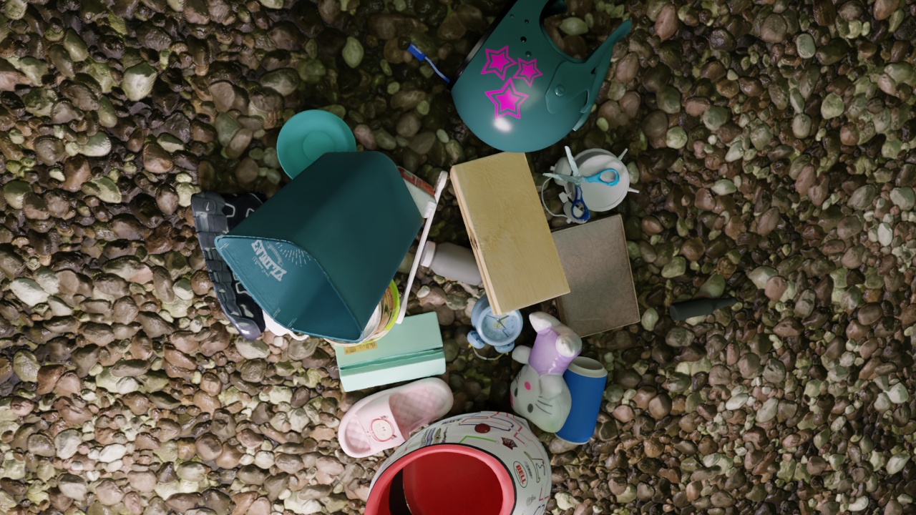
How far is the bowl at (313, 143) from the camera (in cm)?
104.5
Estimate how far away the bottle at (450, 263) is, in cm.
112.0
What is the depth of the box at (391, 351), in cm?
116.3
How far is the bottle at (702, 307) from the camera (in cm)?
122.5
